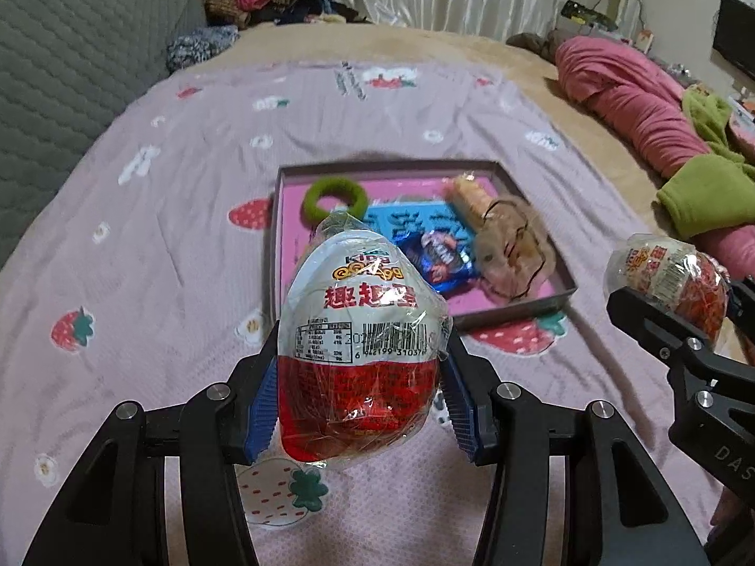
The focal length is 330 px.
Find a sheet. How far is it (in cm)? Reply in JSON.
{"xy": [160, 251], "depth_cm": 32.1}
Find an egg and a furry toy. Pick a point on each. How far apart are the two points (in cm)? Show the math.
Egg: at (362, 342), depth: about 8.2 cm
Furry toy: at (516, 251), depth: about 31.8 cm
Gap across the image: about 15.7 cm
Depth gap = 31.8 - 8.2 = 23.6 cm
Straight-line distance = sqrt(gap across the image^2 + depth gap^2) = sqrt(15.7^2 + 23.6^2) = 28.3 cm
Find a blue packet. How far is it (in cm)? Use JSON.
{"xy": [441, 262], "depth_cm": 31.1}
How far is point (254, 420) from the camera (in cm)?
7.0
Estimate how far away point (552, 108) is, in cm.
71.9
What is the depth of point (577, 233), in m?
0.387
